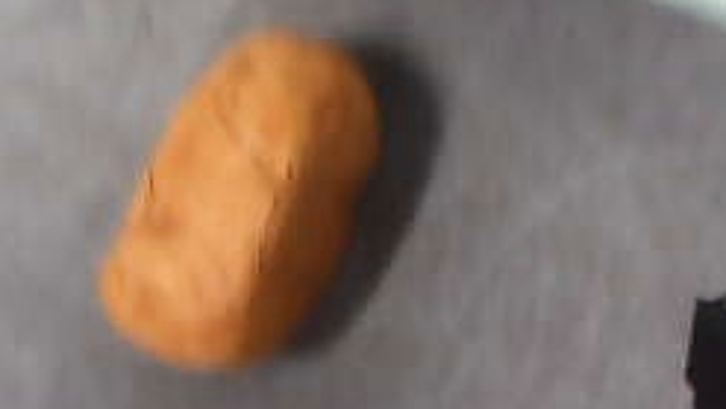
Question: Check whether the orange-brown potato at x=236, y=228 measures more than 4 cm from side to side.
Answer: Yep

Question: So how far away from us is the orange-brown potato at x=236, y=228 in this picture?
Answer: 32.4 cm

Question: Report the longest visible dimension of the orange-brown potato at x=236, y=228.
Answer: 8.9 cm

